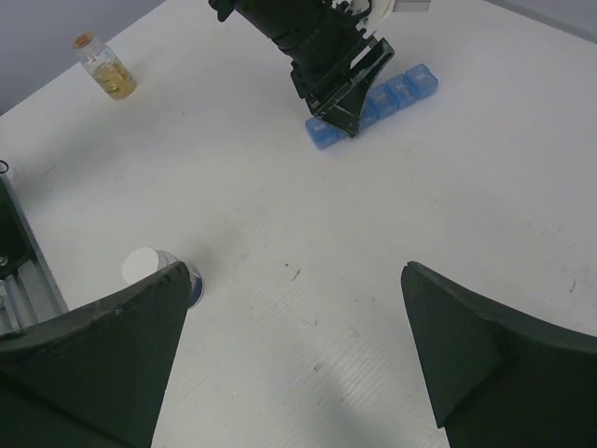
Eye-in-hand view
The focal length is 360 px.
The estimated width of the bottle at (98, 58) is 4.9cm.
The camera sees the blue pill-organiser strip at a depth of 45.6cm.
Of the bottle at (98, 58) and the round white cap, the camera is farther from the bottle.
